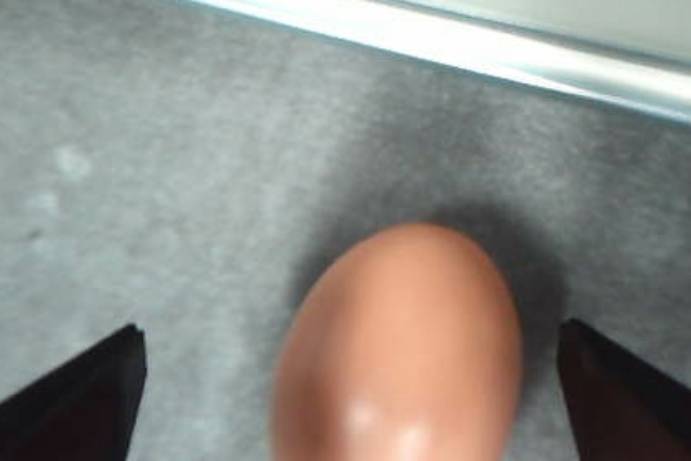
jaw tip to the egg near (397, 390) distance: 0.01 metres
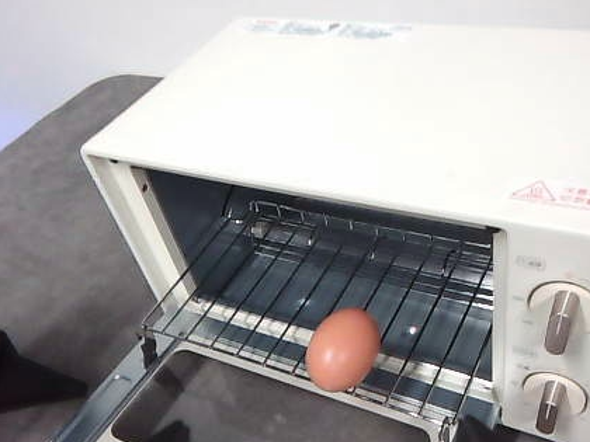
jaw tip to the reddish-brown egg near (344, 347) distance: 0.28 metres
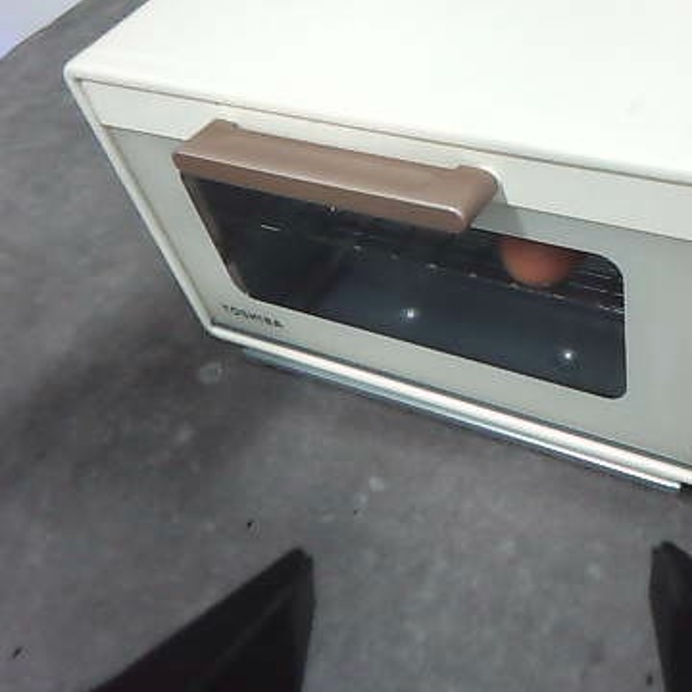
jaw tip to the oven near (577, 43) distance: 0.26 metres
